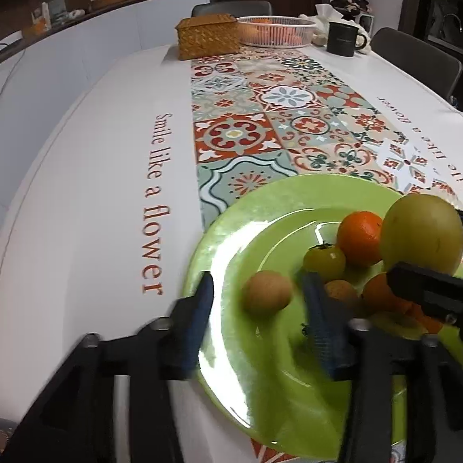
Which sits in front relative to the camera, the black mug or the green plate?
It looks like the green plate is nearer.
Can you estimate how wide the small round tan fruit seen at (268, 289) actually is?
Just about 2.9 centimeters.
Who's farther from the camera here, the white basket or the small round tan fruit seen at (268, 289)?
The white basket is more distant.
